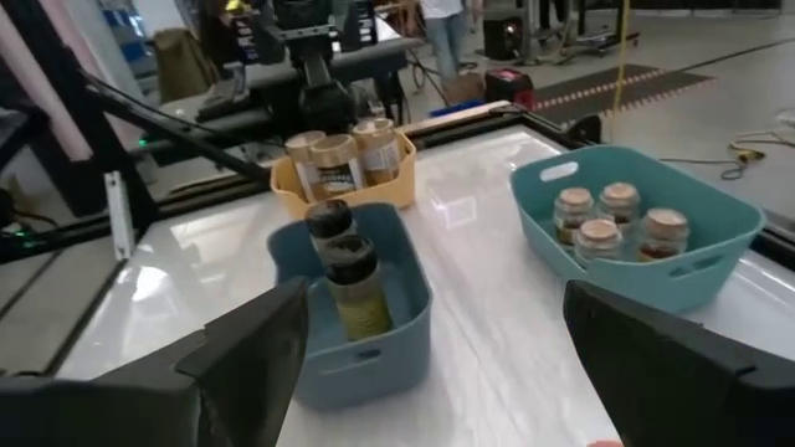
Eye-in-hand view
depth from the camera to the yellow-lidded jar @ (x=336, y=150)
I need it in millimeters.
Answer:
543 mm
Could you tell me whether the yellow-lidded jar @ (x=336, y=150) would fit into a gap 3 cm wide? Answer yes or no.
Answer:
No
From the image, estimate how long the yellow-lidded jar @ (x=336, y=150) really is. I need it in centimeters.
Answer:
8.9 cm
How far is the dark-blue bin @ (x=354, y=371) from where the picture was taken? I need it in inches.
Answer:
11.9 in
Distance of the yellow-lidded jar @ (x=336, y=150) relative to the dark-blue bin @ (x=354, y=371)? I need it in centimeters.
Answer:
32.5 cm
